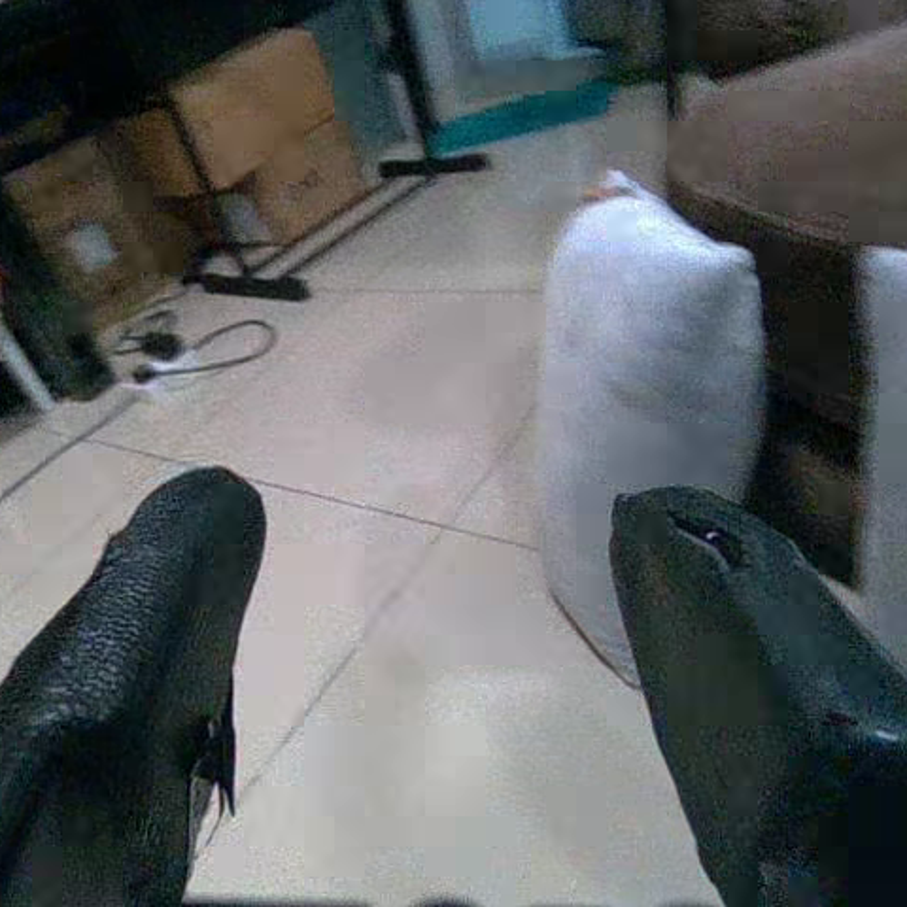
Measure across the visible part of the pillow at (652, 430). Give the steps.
Physical size ≈ 18.0 cm
Edge pixels: (541, 424), (759, 436)
Apparent size = √((759 - 541)² + (436 - 424)²) = 218 px
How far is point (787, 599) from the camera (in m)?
0.069
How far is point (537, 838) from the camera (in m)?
0.635
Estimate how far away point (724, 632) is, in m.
0.073
